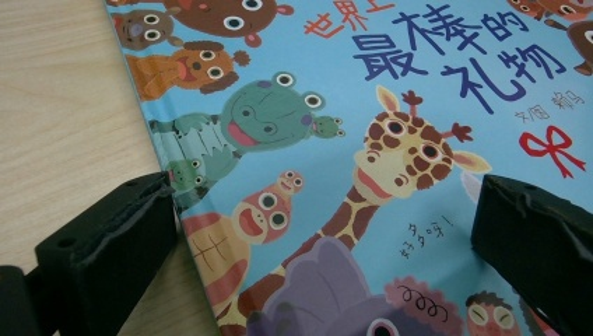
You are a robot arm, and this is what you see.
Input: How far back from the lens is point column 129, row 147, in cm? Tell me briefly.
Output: Looks like 11.0 centimetres.
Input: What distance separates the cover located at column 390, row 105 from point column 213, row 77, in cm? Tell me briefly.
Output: Looks like 6.7 centimetres.
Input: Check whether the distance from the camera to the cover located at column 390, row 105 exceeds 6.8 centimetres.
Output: Yes.
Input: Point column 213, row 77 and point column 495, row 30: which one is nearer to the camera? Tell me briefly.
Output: Should be point column 213, row 77.
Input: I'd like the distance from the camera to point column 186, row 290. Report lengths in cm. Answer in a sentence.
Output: Its depth is about 8.2 centimetres.
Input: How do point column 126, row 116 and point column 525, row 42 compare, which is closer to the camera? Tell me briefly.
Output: point column 126, row 116
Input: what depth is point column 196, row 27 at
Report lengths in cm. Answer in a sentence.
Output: That's 12.6 centimetres.
